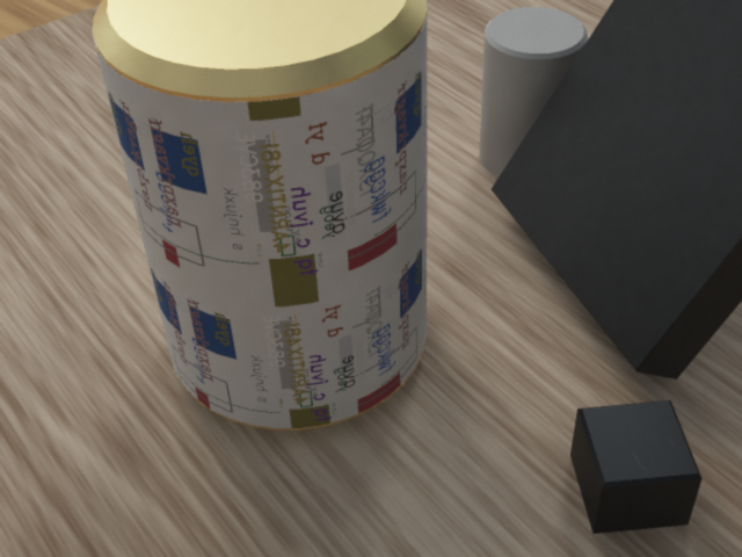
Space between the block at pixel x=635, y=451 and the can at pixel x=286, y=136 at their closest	48 millimetres
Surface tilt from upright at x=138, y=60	45 deg
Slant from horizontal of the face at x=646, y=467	0 deg
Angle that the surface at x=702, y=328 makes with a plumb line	0 deg
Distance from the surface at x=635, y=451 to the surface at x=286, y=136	110 millimetres
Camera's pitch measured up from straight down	48 deg
